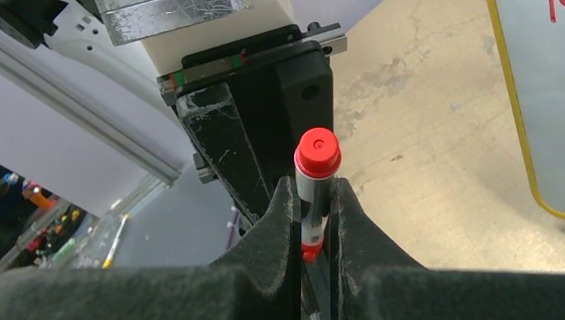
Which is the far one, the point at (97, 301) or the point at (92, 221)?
The point at (92, 221)

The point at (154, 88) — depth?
491 mm

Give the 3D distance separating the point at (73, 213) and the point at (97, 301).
1388 mm

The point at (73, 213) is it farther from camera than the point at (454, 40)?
Yes

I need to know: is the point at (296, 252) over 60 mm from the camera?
Yes

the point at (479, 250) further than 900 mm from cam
No

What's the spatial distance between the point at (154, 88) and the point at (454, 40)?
372 mm

